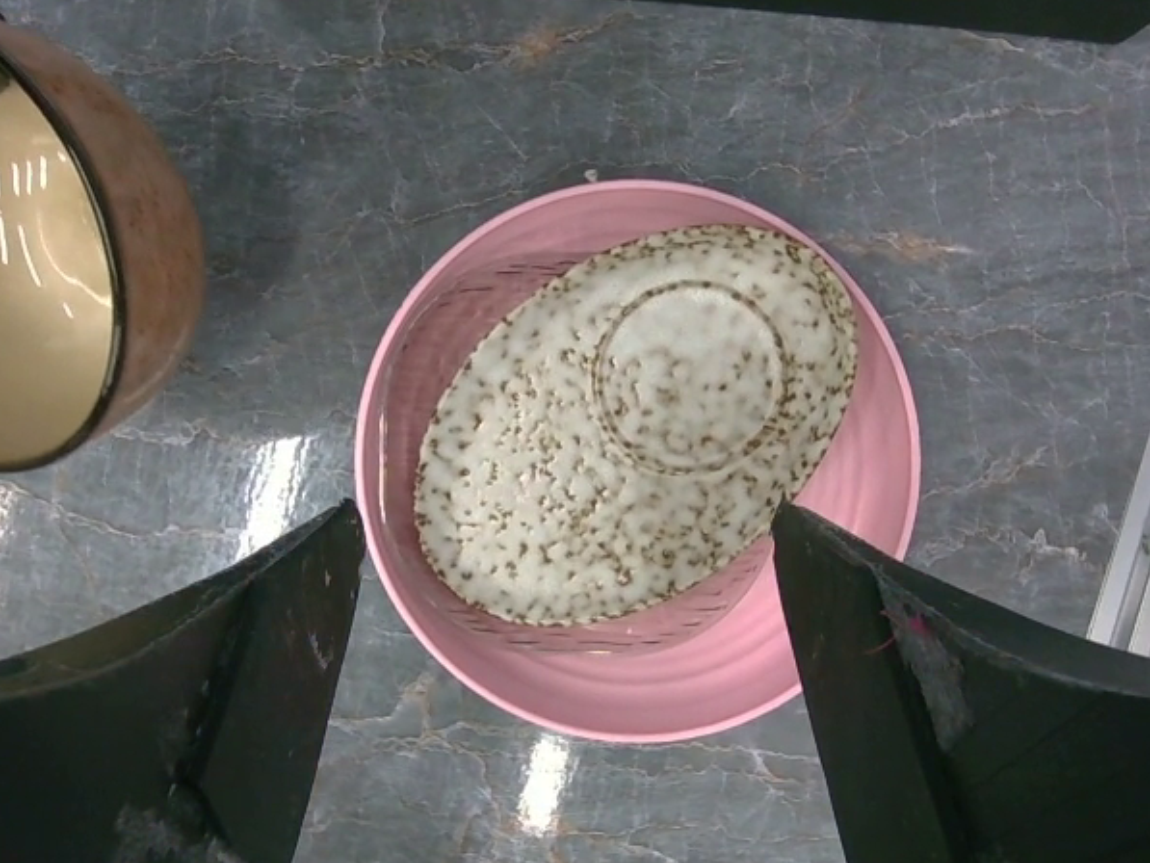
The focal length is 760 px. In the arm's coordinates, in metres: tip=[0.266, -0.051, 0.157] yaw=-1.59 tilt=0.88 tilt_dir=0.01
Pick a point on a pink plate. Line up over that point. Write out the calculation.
Pink plate: at (702, 686)
Where the gripper would land: (583, 482)
Offset right in the picture ≈ 0.043 m
Offset up in the picture ≈ -0.077 m
Picture right, in the arm's axes = (cos(yaw), sin(yaw)) = (cos(-1.59), sin(-1.59)) = (-0.019, -1.000)
Picture up, in the arm's axes = (-sin(yaw), cos(yaw)) = (1.000, -0.019)
Move = offset right · picture right + offset up · picture up = 0.043 · (-0.019, -1.000) + (-0.077) · (1.000, -0.019) = (-0.078, -0.042) m
Target = tip + move = (0.266, -0.051) + (-0.078, -0.042) = (0.188, -0.093) m
Length of the move = √((-0.078)² + (-0.042)²) = 0.089 m
Lined up before moving (within 0.02 m)? 0.089 ≥ 0.02, so no
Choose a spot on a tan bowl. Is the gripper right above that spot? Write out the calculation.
Tan bowl: at (37, 272)
Where the gripper would land: (583, 482)
Offset right in the picture ≈ -0.192 m
Offset up in the picture ≈ 0.075 m
Picture right, in the arm's axes = (cos(yaw), sin(yaw)) = (cos(-1.59), sin(-1.59)) = (-0.019, -1.000)
Picture up, in the arm's axes = (-sin(yaw), cos(yaw)) = (1.000, -0.019)
Move = offset right · picture right + offset up · picture up = -0.192 · (-0.019, -1.000) + 0.075 · (1.000, -0.019) = (0.079, 0.191) m
Target = tip + move = (0.266, -0.051) + (0.079, 0.191) = (0.345, 0.140) m
Length of the move = √(0.079² + 0.191²) = 0.207 m
Lined up (within 0.02 m)? 0.207 ≥ 0.02, so no
